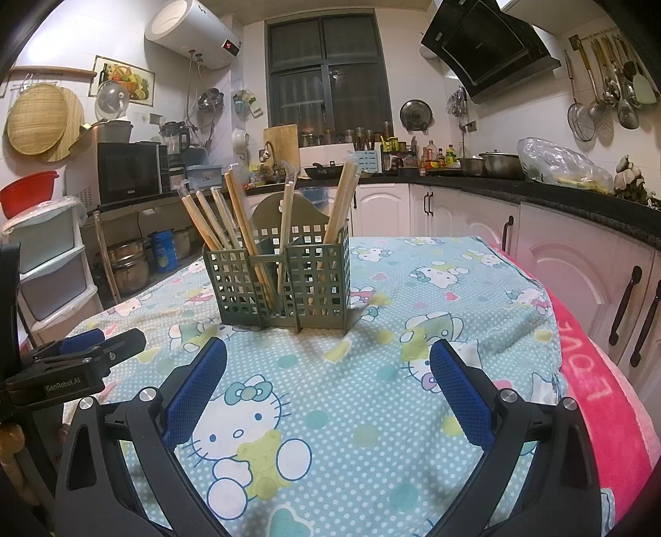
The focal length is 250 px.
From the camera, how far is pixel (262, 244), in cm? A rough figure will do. 32 cm
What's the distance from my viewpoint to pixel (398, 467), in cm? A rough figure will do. 13 cm
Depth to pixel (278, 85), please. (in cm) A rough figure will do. 202 cm
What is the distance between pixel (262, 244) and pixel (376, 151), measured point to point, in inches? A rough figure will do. 80 in
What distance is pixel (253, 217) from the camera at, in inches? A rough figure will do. 13 in
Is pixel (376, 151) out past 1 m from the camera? yes
